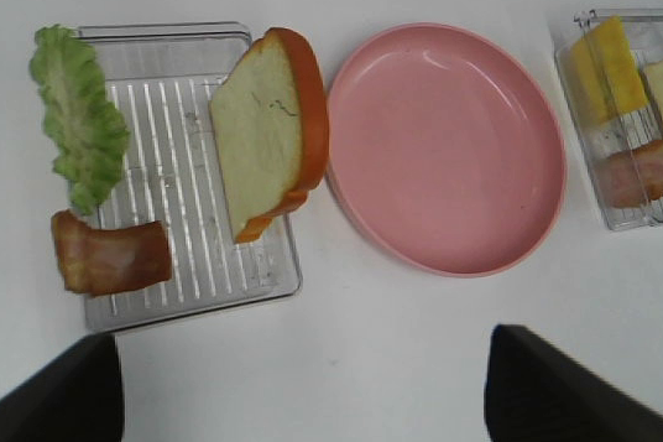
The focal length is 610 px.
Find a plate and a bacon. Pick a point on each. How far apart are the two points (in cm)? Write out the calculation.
Plate: at (447, 171), depth ≈ 49.9 cm
Bacon: at (662, 173), depth ≈ 47.2 cm
Difference in the image plane ≈ 15.7 cm
Depth difference = 49.9 − 47.2 = 2.7 cm
Distance = √(difference in the image plane² + depth difference²) = √(15.7² + 2.7²) = 15.9 cm
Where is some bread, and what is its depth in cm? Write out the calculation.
Location: (269, 112)
Edges: (256, 41), (287, 211)
Span in pixels = √((287 − 256)² + (211 − 41)²) = 173 px
Real span ≈ 10.3 cm
Depth = focal length × real span / span in pixels = 610 × 10.3 / 173 = 36.3 cm
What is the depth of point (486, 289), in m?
0.485
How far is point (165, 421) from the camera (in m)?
0.389
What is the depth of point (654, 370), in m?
0.513
